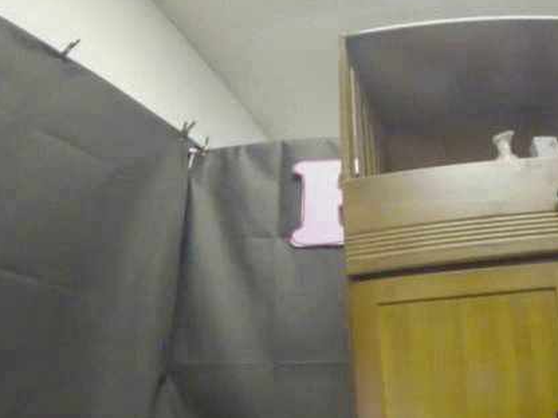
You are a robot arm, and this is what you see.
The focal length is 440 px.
Between the spot at pixel (298, 264) and the spot at pixel (396, 389), the more distant from the lens is the spot at pixel (298, 264).
Compared with the spot at pixel (373, 229), the spot at pixel (338, 362) is farther from the lens by 53.7 centimeters.
From the look of it, the spot at pixel (318, 369) is 111.1 centimeters from the camera.
In this image, the depth of the spot at pixel (78, 267) is roughly 103.9 centimeters.
